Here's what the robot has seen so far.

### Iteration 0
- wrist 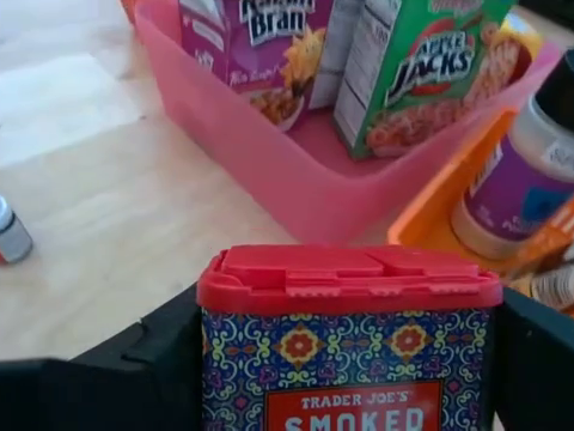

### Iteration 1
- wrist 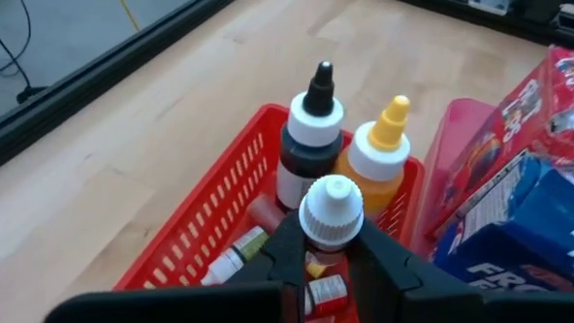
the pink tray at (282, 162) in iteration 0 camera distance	0.185 m
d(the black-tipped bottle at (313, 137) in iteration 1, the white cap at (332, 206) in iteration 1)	0.078 m
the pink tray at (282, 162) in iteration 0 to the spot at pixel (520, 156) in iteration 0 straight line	0.115 m
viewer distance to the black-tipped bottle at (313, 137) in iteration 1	0.156 m
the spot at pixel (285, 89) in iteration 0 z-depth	0.242 m
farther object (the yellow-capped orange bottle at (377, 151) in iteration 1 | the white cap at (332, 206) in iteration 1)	The yellow-capped orange bottle
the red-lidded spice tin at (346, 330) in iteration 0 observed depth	0.067 m
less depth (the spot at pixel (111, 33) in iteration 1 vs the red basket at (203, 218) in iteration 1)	The red basket at (203, 218) in iteration 1
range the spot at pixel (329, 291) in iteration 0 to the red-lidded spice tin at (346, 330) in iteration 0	0.008 m
